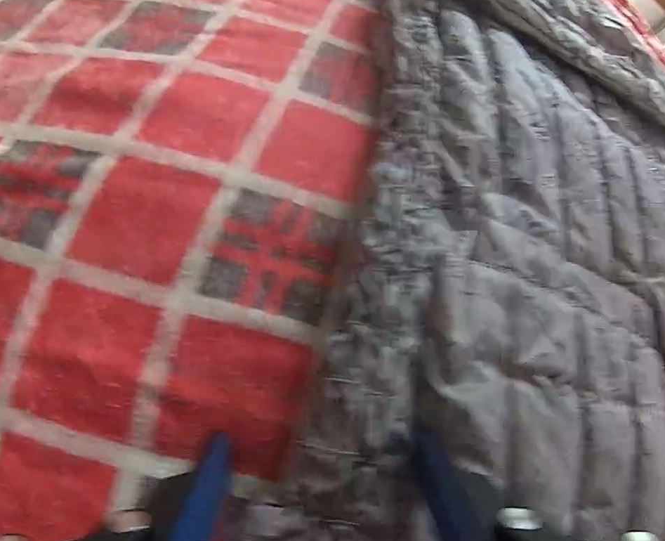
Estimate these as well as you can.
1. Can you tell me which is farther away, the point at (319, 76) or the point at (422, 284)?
the point at (319, 76)
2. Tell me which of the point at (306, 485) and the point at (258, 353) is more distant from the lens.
the point at (258, 353)
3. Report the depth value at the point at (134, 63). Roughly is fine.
0.16 m
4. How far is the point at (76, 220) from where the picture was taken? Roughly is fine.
0.13 m
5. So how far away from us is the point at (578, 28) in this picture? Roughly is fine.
0.27 m
